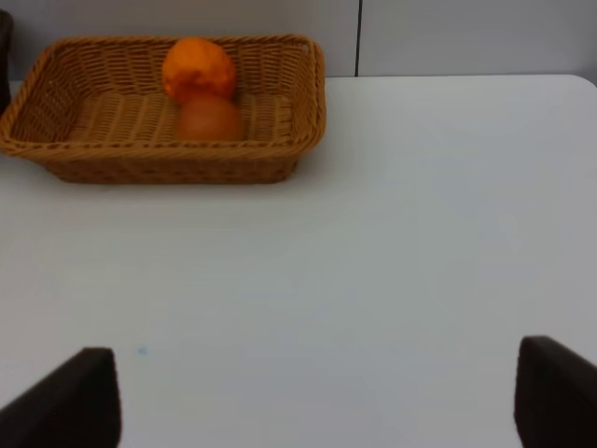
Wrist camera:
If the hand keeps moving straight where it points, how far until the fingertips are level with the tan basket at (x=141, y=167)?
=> 40.3 centimetres in the pointing direction.
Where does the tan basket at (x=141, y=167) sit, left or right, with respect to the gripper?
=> For the tan basket at (x=141, y=167), it's left.
